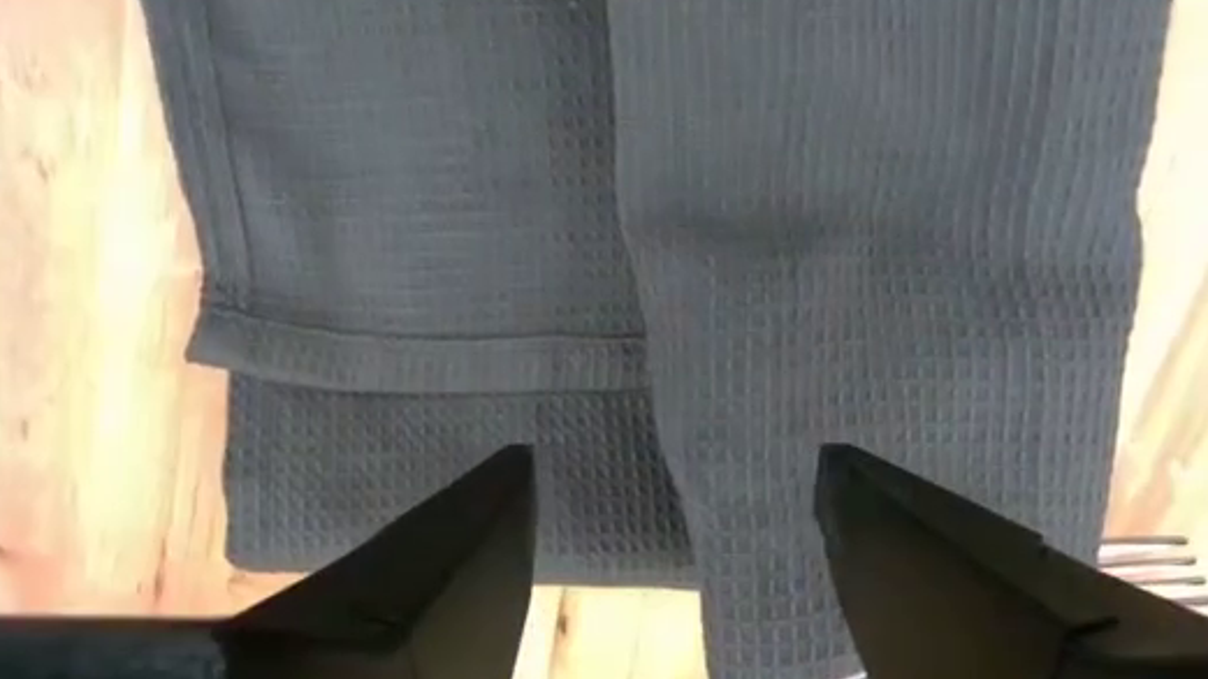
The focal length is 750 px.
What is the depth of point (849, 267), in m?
0.165
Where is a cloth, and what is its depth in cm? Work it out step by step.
Position in the image: (661, 193)
Edges: (202, 314), (1130, 314)
Size in the image = 1130 - 202 = 928 px
True size ≈ 21.9 cm
Distance = focal length · true size / size in the image = 750 · 21.9 / 928 = 17.7 cm
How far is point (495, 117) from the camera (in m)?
0.183
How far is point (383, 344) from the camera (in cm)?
19.4
